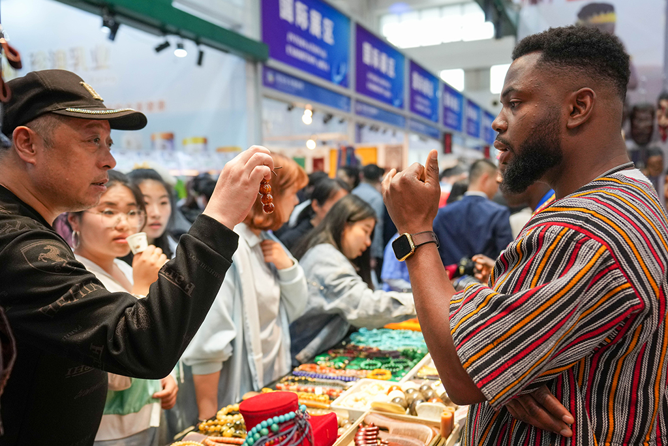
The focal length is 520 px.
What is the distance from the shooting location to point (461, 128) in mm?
14305

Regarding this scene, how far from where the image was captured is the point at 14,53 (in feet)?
3.48

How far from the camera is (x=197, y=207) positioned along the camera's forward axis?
5.21 m

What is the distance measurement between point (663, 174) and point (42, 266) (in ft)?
18.4

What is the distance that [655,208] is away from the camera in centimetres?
105

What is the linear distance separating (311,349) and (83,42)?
17.4 feet

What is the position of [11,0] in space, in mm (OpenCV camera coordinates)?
(-3964, -2726, 6336)

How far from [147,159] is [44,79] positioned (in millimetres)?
4020

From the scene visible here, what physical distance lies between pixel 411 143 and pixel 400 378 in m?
12.9

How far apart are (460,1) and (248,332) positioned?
57.1ft

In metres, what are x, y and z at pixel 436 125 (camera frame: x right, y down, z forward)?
(2.43, -2.31, 12.20)

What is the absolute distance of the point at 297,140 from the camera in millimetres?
7809

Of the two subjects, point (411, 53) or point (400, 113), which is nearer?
point (400, 113)

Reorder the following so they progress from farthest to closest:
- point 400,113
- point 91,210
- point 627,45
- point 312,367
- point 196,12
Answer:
1. point 400,113
2. point 196,12
3. point 627,45
4. point 312,367
5. point 91,210

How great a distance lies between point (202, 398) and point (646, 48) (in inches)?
195

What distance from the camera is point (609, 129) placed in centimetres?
111

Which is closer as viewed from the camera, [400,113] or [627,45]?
[627,45]

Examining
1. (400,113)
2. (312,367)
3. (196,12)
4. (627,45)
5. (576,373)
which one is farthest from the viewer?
(400,113)

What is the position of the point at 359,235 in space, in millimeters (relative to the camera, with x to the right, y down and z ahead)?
(161, 77, 3215)

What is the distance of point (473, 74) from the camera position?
19.6 m

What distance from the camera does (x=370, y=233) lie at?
3367 mm

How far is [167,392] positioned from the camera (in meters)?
2.07

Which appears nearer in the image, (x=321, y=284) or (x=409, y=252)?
(x=409, y=252)
